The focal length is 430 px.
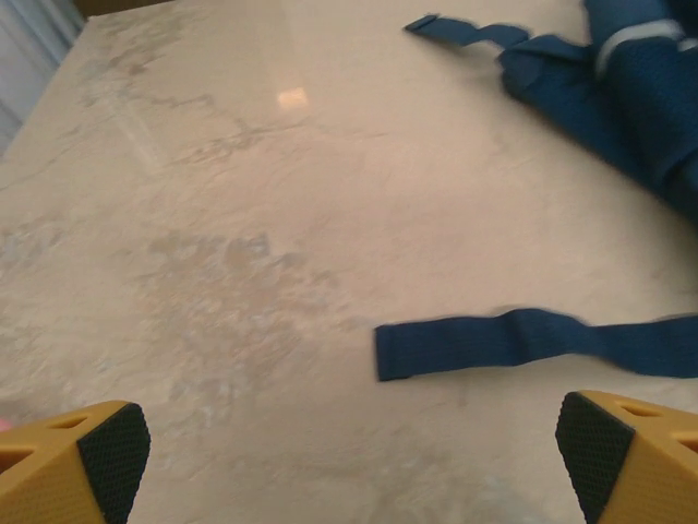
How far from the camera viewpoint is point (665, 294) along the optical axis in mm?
182

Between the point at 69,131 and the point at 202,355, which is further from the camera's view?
the point at 69,131

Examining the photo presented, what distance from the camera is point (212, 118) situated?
30.9 centimetres

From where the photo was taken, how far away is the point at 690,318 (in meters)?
0.17

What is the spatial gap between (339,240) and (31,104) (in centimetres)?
34.6

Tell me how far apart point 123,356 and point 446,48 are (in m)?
0.29

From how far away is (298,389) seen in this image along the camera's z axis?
0.607 ft

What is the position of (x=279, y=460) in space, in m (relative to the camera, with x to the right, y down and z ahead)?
(-0.026, 0.079, 0.170)

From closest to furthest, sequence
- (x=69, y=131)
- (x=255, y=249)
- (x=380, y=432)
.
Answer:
(x=380, y=432) < (x=255, y=249) < (x=69, y=131)

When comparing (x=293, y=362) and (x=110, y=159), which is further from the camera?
(x=110, y=159)

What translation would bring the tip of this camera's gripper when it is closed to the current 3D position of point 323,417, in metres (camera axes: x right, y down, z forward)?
(-0.011, 0.030, 0.083)

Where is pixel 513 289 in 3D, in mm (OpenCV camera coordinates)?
(77, 13, 195)

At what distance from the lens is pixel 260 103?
31.0 cm

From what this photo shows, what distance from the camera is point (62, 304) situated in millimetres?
232

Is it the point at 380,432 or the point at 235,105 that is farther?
the point at 235,105

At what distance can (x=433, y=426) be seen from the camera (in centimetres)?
16.7

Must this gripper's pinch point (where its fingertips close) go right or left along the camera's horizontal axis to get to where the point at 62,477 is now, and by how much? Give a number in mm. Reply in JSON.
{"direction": "left", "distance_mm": 48}

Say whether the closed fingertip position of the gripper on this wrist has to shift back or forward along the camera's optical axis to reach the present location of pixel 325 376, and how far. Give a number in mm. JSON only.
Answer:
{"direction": "forward", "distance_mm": 93}

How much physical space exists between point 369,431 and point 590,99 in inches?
8.39

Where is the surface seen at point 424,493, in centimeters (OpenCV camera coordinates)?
(2.9, 8.4, 15.5)

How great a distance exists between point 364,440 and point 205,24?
1.299ft

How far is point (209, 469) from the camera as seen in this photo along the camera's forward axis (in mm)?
172

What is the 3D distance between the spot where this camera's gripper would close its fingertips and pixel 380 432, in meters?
0.08

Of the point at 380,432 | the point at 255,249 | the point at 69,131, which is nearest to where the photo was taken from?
the point at 380,432

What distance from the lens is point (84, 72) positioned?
38.3cm

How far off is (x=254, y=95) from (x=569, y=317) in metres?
0.26

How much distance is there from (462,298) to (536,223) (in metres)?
0.06
